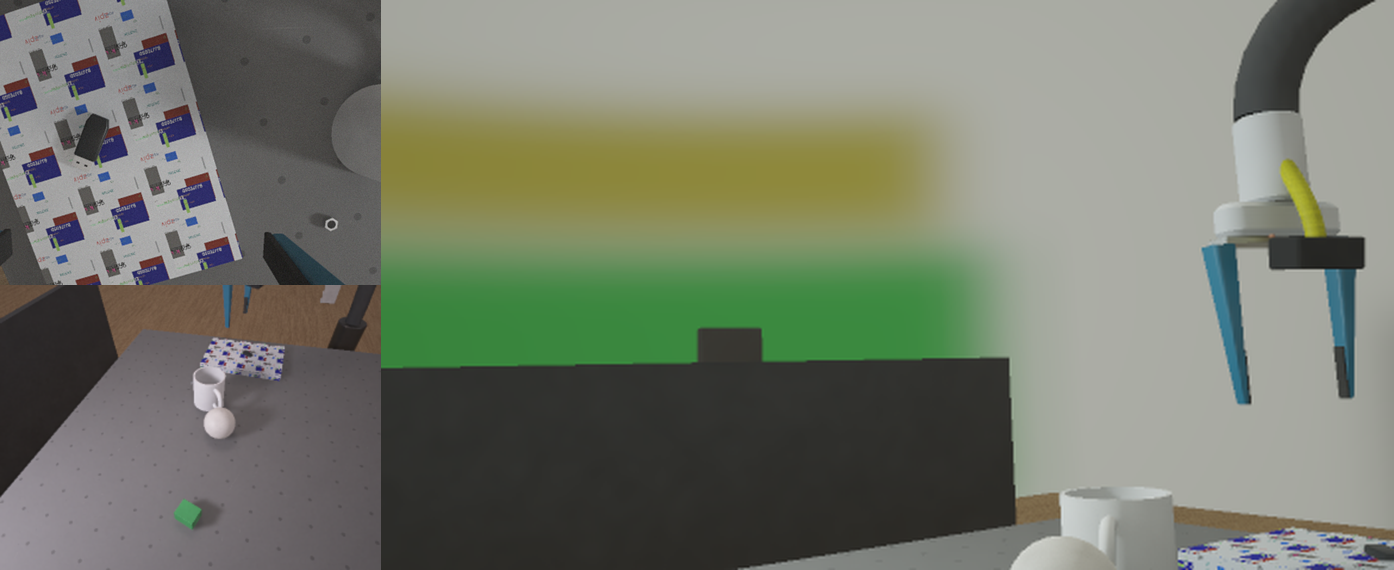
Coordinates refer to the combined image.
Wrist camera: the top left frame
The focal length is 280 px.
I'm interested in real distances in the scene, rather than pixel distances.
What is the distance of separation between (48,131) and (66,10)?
87 millimetres

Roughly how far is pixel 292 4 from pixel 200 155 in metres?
0.133

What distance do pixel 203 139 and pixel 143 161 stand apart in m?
0.047

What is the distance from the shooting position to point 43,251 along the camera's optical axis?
0.697 ft

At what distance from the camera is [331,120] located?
23.2cm

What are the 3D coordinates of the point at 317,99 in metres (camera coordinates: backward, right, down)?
(-0.230, 0.098, -0.034)

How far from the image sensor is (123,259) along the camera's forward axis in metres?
0.217

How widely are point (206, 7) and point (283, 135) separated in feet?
0.378

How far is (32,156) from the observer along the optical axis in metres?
0.204

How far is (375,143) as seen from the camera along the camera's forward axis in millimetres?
186

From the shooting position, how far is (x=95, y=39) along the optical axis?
0.648 feet

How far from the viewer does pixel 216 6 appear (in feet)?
0.711

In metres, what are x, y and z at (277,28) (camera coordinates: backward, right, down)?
(-0.221, 0.065, -0.087)

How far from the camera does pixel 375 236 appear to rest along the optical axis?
0.807 ft

